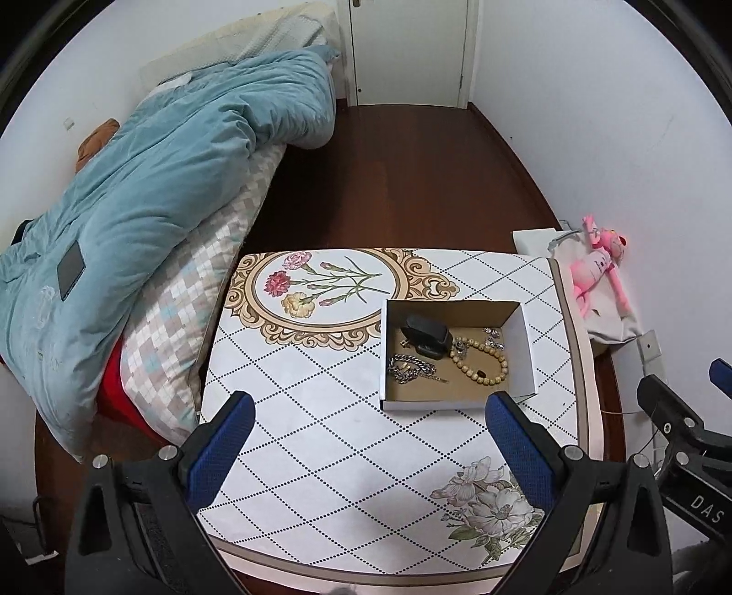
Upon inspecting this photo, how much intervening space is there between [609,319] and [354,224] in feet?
3.220

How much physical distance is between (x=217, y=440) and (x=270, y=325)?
0.336 meters

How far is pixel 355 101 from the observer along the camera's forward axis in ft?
5.522

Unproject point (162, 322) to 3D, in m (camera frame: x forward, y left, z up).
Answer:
(0.365, 0.333, -0.019)

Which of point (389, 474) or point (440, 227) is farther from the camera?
point (440, 227)

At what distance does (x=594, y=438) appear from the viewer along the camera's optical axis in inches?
11.22

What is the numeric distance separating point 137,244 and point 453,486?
56.6cm

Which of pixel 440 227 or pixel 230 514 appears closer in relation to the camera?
pixel 230 514

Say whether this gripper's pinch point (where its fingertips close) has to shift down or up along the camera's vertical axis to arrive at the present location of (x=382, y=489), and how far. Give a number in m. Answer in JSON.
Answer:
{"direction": "down", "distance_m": 0.177}

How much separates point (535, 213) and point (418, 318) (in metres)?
1.182

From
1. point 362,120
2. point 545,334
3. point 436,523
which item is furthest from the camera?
point 362,120

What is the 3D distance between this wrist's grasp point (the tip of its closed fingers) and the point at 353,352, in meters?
0.244

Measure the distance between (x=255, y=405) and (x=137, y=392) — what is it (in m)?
0.211

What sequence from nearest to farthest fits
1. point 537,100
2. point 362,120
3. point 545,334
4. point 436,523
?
point 436,523
point 545,334
point 537,100
point 362,120

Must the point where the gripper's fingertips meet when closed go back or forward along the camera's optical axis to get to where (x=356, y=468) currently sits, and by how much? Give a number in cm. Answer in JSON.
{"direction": "forward", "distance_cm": 17.0}

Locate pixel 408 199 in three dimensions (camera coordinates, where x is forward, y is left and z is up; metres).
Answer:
(1.147, -0.173, 0.484)

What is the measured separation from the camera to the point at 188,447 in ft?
0.220

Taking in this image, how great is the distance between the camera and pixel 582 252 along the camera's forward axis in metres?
0.711

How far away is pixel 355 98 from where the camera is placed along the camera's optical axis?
166.3 centimetres

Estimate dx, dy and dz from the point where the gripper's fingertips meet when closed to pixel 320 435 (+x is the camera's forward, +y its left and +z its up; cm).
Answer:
(19.1, 5.9, -11.8)

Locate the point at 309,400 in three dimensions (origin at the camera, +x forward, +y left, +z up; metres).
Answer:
(0.344, 0.076, -0.114)

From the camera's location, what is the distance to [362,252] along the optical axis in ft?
1.480

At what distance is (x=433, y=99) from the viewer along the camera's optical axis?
1.648 m

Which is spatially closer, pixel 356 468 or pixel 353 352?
pixel 356 468

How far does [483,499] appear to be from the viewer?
0.270 metres

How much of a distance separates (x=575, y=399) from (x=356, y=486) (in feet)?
1.088

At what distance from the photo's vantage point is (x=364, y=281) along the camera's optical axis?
1.397ft
